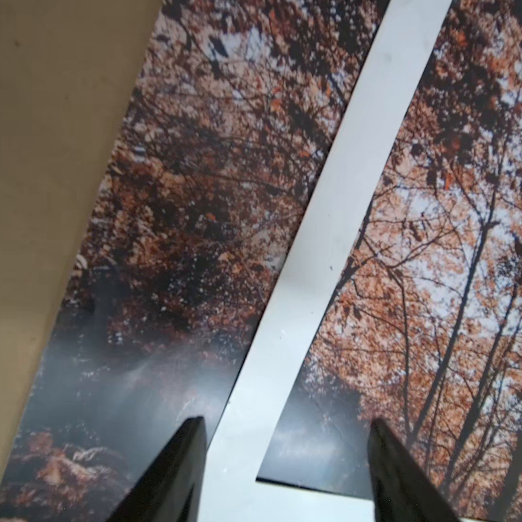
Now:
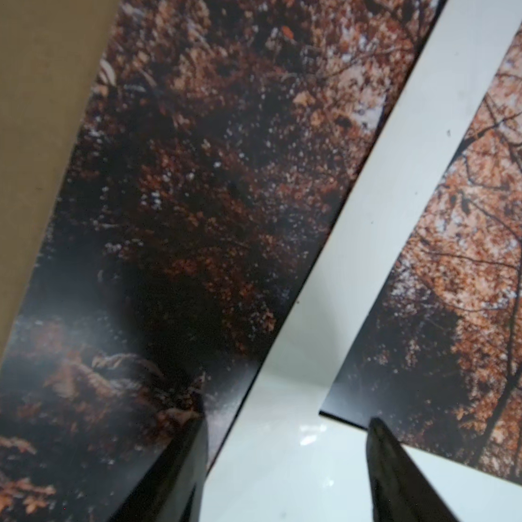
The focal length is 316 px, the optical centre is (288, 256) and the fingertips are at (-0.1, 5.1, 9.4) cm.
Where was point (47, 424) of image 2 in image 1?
[39, 505]
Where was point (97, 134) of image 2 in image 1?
[74, 301]
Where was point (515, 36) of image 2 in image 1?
[382, 195]
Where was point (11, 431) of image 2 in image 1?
[11, 514]
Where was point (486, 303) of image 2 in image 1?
[382, 381]
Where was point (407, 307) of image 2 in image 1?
[318, 390]
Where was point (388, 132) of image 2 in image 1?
[285, 272]
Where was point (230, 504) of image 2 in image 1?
out of view
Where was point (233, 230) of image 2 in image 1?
[177, 351]
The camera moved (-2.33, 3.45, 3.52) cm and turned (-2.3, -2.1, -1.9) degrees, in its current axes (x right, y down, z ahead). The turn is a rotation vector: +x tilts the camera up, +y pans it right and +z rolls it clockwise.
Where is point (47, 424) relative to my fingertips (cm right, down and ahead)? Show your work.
Match in image 1: (39, 505)
Lens distortion: small, but non-square pixels can throw off triangulation
Estimated depth: about 8.7 cm
Right of the camera: about -6.6 cm
Down from the camera: about 4.3 cm
Offset = (right, down, depth) - fingertips = (-6.6, 4.3, 8.7) - (-0.1, 5.1, 9.4) = (-6.5, -0.8, -0.7) cm
Between the fingers? no
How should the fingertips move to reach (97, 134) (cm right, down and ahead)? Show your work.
Match in image 1: (74, 301)
Lens distortion: small, but non-square pixels can throw off triangulation
Estimated depth: about 7.5 cm
Right of the camera: about -4.5 cm
Down from the camera: about -2.7 cm
Offset = (right, down, depth) - fingertips = (-4.5, -2.7, 7.5) - (-0.1, 5.1, 9.4) = (-4.4, -7.8, -1.9) cm
Between the fingers? no
